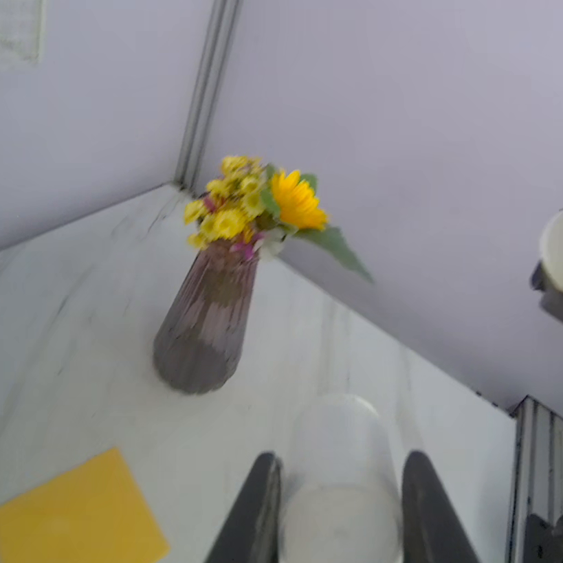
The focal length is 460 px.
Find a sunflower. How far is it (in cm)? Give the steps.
Location: (293, 193)
Opposite edges: (290, 174), (306, 229)
Apparent size = √((306 − 290)² + (229 − 174)²) = 57 px
Actual size ≈ 5.6 cm
Depth = focal length × actual size / apparent size = 460 × 5.6 / 57 = 45.2 cm
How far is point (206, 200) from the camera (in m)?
0.446
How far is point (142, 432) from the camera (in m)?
0.489
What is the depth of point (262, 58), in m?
0.785
